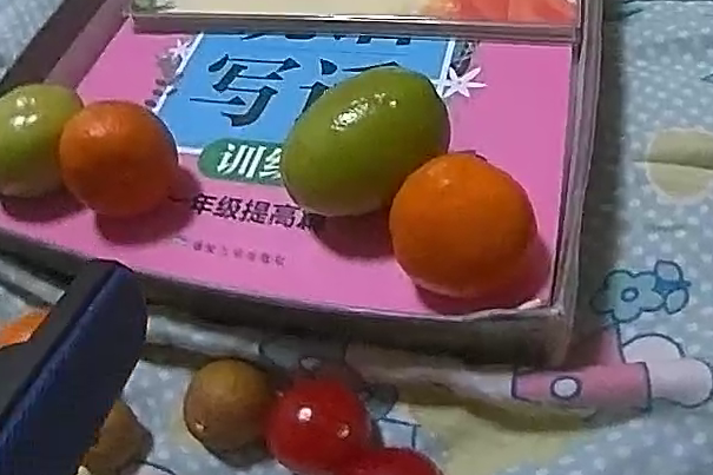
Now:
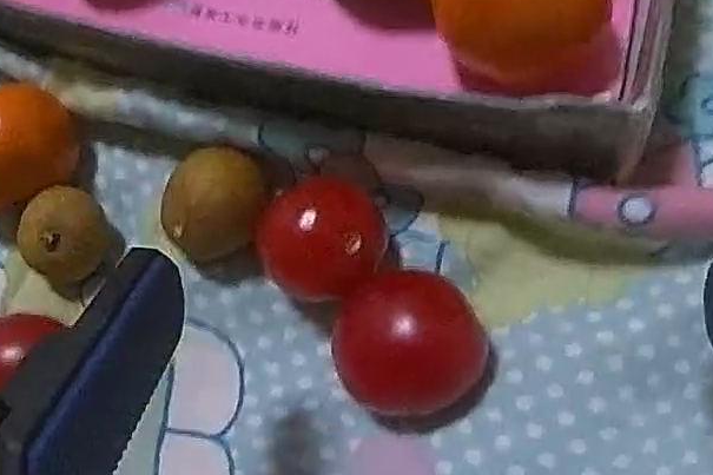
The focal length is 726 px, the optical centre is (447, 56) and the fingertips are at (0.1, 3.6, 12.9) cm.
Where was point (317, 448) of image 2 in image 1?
out of view
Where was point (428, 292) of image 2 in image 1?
[406, 464]
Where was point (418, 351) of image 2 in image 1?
out of view
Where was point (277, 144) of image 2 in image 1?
[276, 356]
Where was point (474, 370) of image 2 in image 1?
out of view
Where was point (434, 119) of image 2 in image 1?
[400, 332]
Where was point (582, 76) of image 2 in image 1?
[515, 288]
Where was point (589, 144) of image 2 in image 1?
[525, 342]
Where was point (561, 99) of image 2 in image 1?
[494, 312]
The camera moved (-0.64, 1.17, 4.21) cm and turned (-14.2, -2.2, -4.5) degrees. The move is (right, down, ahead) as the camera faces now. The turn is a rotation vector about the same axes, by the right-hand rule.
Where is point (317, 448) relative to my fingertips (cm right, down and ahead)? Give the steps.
Same point in image 1: out of view, so can't triangulate
Depth by eye ≈ 13.6 cm
Right of the camera ≈ -2.7 cm
Down from the camera ≈ 8.3 cm
From the fingertips = (right, down, depth) − fingertips = (-2.7, 8.3, 13.6) − (0.1, 3.6, 12.9) = (-2.8, 4.7, 0.7) cm
Would closing now pinch that exact spot? no
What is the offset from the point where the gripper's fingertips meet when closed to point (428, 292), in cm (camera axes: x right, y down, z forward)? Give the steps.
Same point in image 1: (406, 464)
Lens distortion: too large to triangulate
Depth by eye ≈ 13.7 cm
Right of the camera ≈ -0.4 cm
Down from the camera ≈ 4.6 cm
From the fingertips = (right, down, depth) − fingertips = (-0.4, 4.6, 13.7) − (0.1, 3.6, 12.9) = (-0.5, 1.0, 0.8) cm
Would closing now pinch that exact spot? maybe
